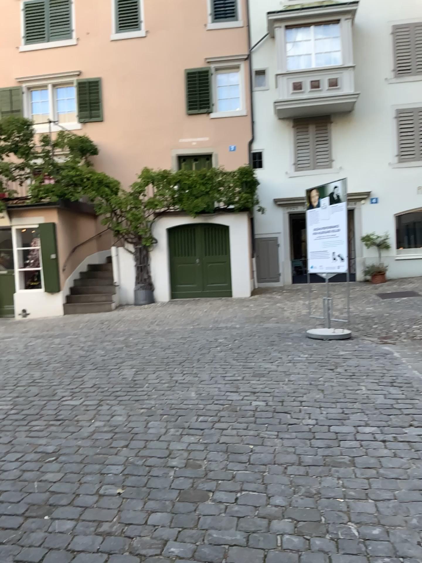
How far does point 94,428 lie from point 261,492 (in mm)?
1544

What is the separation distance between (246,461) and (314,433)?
0.66 metres

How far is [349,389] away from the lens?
424 cm

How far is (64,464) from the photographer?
9.84 feet

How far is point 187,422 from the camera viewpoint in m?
3.63

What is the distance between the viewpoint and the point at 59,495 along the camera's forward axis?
2623 millimetres

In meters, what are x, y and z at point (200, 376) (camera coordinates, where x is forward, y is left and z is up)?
(4.92, 0.11, -1.06)

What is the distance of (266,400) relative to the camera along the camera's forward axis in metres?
4.07

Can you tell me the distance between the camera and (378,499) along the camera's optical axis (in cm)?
246

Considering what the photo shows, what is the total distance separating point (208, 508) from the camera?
244 centimetres

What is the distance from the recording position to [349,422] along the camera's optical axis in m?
3.50

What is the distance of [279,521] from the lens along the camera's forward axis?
2.29 meters

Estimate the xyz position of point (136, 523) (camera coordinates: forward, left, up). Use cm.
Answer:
(233, 37, -124)

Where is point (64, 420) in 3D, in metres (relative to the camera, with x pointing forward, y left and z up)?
(3.80, 1.19, -1.17)
